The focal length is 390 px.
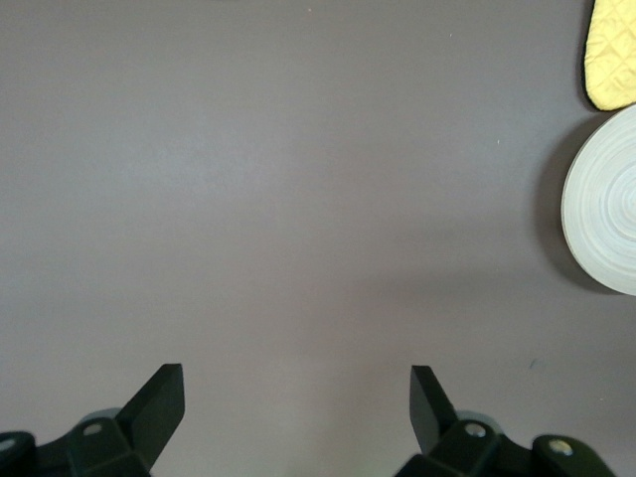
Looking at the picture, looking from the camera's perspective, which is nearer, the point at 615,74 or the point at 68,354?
the point at 615,74

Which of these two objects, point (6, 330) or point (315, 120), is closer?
point (315, 120)

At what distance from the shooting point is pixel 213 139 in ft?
1.994

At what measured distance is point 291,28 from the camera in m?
0.585

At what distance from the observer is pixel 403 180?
0.613 meters

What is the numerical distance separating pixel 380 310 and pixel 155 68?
0.526 meters

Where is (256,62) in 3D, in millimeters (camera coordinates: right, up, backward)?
(-99, 279, -592)

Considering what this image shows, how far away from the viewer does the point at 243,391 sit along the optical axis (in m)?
0.665

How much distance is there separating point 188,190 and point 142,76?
0.619 ft

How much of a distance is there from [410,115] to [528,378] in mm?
486

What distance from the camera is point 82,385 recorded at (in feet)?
2.189

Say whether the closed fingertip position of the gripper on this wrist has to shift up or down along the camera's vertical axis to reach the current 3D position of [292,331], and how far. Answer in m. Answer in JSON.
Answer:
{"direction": "down", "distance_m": 0.087}

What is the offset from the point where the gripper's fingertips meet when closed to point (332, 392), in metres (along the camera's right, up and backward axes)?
(0.030, -0.196, -0.500)

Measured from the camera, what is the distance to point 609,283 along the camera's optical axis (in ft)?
2.017

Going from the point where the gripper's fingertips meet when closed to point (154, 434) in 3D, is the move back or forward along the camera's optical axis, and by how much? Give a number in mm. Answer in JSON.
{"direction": "back", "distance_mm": 38}

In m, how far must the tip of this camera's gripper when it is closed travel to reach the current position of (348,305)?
0.483

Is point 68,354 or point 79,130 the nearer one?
point 79,130

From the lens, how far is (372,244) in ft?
2.060

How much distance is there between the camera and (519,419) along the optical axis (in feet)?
2.193

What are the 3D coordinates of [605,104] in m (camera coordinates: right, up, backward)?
(0.432, 0.209, -0.579)

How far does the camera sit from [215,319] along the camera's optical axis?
648 mm

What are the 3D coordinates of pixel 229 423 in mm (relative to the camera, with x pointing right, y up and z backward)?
(-162, -319, -674)

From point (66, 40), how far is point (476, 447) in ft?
2.466

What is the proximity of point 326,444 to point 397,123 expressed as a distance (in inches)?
22.04

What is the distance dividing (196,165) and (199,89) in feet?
0.382
